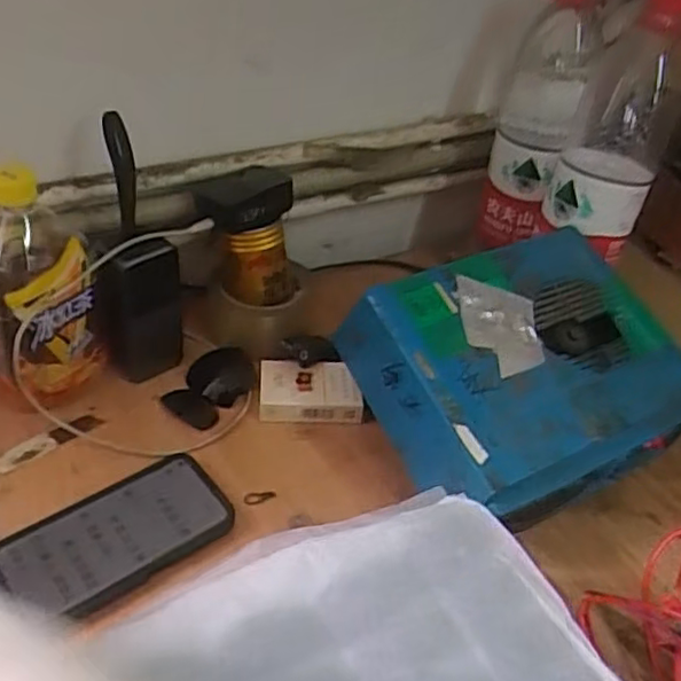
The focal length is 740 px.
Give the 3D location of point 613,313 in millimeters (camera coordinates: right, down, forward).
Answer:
(229, -23, 628)

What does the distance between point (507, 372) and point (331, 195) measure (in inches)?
12.13

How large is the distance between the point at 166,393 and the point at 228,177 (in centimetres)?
20.6

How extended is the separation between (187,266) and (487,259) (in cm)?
30.5

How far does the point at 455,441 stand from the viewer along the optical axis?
0.52 m

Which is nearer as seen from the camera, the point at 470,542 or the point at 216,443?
the point at 470,542

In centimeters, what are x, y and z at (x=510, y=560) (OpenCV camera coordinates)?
(9.4, 12.1, 41.2)

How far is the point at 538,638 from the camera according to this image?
1.229 ft

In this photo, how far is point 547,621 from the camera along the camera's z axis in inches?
14.98

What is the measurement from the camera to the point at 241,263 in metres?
0.67

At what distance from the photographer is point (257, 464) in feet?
1.97

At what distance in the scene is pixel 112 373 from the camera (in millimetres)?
656

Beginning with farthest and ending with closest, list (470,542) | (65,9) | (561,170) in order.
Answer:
1. (561,170)
2. (65,9)
3. (470,542)

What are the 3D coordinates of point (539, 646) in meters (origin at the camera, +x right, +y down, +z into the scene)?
(0.099, 0.152, 0.371)

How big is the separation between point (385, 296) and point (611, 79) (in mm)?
313

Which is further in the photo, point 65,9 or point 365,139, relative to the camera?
point 365,139

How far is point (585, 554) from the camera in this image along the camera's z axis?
576 millimetres

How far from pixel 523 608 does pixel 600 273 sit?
0.35 m

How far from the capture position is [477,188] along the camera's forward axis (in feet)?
2.89

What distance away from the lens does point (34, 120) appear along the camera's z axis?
2.151 ft

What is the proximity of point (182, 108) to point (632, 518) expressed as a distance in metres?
0.53

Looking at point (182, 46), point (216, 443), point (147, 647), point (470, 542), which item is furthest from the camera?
point (216, 443)

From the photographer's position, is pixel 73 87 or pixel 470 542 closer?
pixel 470 542
